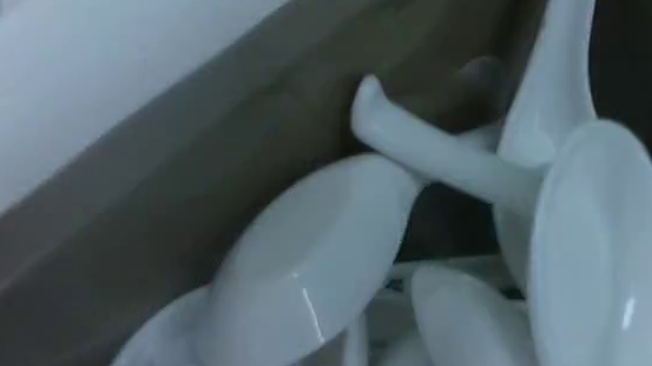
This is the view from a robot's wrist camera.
Question: Tell me the distance from the viewpoint to point (586,141). I need it in mm. No need to be exact.
Answer: Around 261 millimeters

Question: how far away is point (57,273) from point (259,231)
I need it in mm. No need to be exact.
Answer: Around 52 millimeters

Question: Need depth of point (547,15) from the camera. I need it in mm. No need to be exact.
Answer: Around 310 millimeters

Question: Looking at this photo, what's the depth of point (593,338)? I need it in mm. No need to be exact.
Answer: Around 237 millimeters

